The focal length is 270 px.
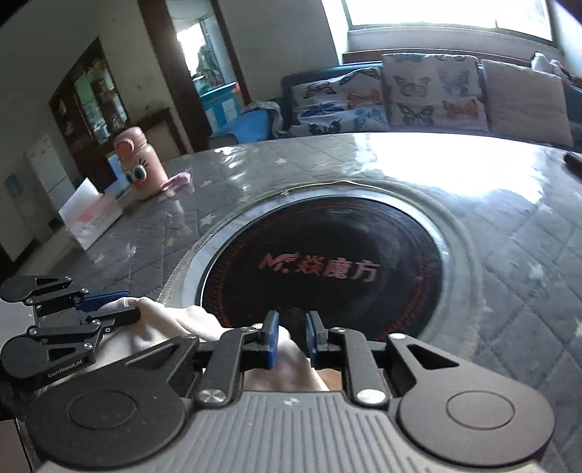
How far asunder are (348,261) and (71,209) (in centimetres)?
53.1

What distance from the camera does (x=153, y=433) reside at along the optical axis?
4.0cm

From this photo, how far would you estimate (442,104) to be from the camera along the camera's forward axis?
1.206 meters

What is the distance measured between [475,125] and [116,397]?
1.750m

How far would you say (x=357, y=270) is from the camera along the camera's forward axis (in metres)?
0.233

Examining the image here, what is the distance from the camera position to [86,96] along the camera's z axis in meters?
2.834

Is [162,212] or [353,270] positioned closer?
[353,270]

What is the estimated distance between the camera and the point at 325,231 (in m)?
0.283

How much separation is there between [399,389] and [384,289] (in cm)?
15.0

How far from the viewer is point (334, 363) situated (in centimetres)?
9.0

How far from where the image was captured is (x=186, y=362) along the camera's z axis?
7.4 cm

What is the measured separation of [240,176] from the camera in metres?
0.449

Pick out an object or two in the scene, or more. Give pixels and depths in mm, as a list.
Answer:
- cream garment (171,324): 181 mm

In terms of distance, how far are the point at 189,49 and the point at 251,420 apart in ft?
14.462

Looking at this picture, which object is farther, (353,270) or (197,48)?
(197,48)

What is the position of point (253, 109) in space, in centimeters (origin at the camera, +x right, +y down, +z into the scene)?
(-24.3, -93.7, 158.7)

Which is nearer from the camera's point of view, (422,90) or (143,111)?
(422,90)

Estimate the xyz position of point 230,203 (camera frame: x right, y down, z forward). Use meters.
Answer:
(-0.087, -0.070, 0.382)
